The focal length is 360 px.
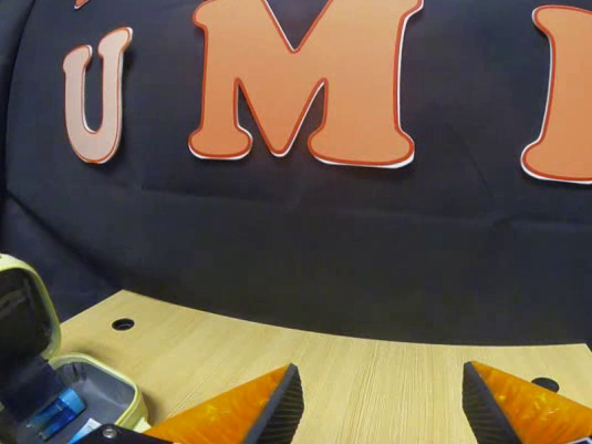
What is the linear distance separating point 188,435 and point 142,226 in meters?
0.67

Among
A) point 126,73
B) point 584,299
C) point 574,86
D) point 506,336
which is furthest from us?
point 126,73

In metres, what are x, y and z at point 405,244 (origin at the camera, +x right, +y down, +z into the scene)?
(0.166, 0.039, 0.526)

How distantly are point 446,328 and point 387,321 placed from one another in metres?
0.11

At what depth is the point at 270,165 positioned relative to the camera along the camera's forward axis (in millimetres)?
546

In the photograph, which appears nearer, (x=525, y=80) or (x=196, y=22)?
(x=525, y=80)

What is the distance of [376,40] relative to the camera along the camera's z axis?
424mm

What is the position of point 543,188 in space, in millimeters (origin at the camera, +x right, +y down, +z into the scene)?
(349, -54, 416)

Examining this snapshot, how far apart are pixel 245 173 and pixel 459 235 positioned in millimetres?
353

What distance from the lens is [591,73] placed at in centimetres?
32.7

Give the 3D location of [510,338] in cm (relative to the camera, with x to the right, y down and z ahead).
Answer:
(38.6, 25.3, 54.2)

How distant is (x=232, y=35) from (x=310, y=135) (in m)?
0.23

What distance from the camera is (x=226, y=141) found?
21.83 inches

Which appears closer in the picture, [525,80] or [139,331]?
[525,80]

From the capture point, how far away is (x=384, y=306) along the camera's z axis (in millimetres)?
593

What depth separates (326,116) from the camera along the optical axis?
0.48m

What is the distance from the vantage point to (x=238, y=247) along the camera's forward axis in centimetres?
63.6

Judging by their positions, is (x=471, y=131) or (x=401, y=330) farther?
(x=401, y=330)

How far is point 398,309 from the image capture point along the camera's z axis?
0.59 metres

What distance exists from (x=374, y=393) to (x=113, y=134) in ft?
2.37

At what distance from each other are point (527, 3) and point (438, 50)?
6.53 inches

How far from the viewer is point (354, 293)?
1.974 ft

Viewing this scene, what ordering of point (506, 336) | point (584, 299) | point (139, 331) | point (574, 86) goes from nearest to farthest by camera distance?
point (574, 86) < point (584, 299) < point (506, 336) < point (139, 331)
